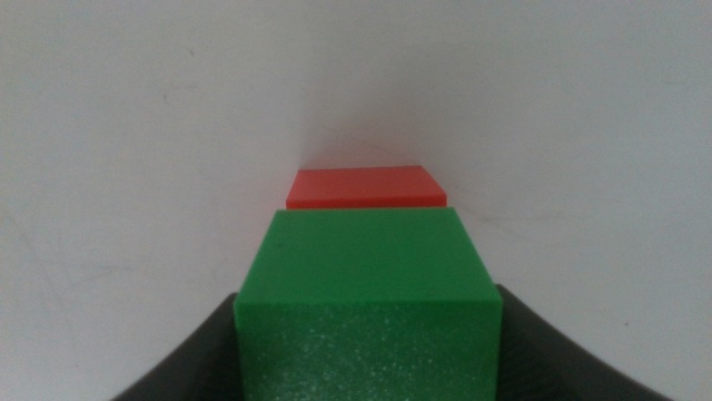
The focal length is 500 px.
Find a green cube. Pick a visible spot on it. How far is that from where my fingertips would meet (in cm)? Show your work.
Where the fingertips would meet: pixel (372, 332), depth: about 11.9 cm
Green cube: pixel (369, 301), depth: about 9.4 cm
Forward = object depth - fingertip depth = 9.4 - 11.9 = -2.5 cm
Right of the fingertips: about -0.1 cm
Down from the fingertips: about -1.2 cm
Distance = sqrt(forward^2 + right^2 + down^2) = sqrt((-2.5)^2 + (-0.1)^2 + (-1.2)^2) = 2.8 cm
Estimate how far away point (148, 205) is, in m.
0.20
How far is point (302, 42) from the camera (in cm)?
18.7
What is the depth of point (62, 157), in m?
0.19
